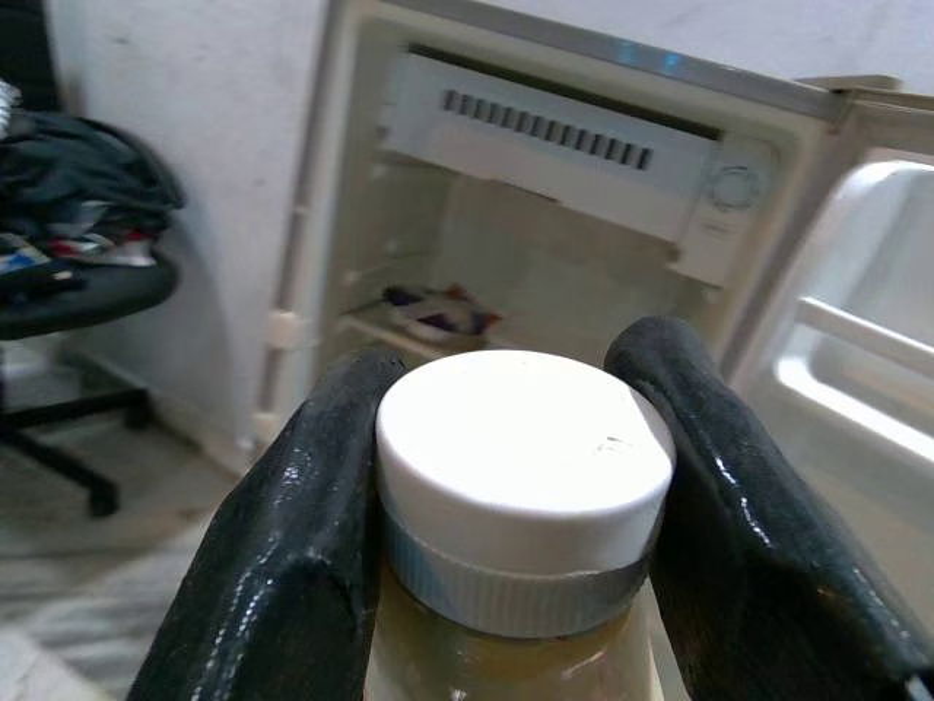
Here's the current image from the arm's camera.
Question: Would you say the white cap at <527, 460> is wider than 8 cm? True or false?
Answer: False.

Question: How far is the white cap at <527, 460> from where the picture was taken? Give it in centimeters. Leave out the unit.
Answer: 6.4

